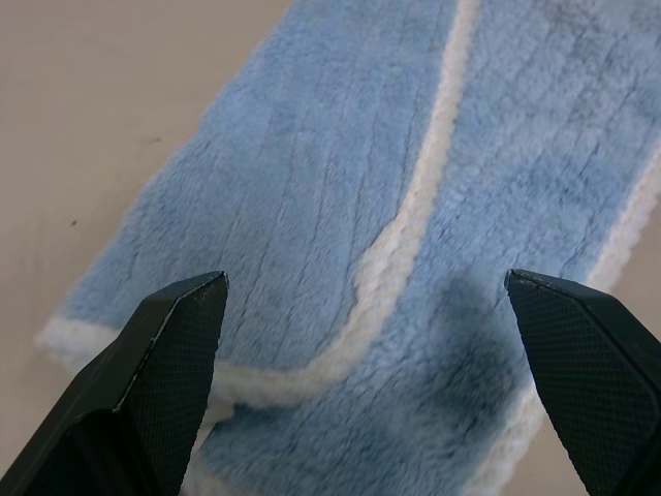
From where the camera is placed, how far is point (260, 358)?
4.01 inches

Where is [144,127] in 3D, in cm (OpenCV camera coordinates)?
(-6.7, -4.4, 14.6)

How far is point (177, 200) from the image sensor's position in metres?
0.126

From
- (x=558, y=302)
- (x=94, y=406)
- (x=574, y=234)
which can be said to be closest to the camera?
(x=94, y=406)

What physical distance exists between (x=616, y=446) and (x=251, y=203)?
0.336 ft

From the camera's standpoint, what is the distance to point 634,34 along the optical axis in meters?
0.132

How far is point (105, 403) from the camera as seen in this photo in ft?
0.184

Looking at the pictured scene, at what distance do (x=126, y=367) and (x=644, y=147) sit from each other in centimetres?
14.7

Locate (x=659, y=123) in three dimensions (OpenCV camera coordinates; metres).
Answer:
(0.100, -0.038, 0.122)

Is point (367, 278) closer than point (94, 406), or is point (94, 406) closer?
point (94, 406)

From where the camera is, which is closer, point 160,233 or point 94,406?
point 94,406

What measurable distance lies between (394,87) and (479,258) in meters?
0.066

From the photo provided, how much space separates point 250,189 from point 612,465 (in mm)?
107

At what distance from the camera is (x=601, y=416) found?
0.068 m

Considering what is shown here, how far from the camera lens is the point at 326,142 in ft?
0.427

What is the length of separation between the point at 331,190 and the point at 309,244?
0.061 ft

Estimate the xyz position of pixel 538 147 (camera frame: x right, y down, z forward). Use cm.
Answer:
(6.3, -3.1, 12.2)

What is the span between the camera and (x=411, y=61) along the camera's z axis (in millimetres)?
140

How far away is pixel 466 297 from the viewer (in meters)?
0.108

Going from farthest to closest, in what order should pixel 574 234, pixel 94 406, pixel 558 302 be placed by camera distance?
pixel 574 234 → pixel 558 302 → pixel 94 406

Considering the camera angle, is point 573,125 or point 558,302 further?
point 573,125

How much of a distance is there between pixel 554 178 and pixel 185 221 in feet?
0.361

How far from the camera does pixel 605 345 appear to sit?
6.7 centimetres
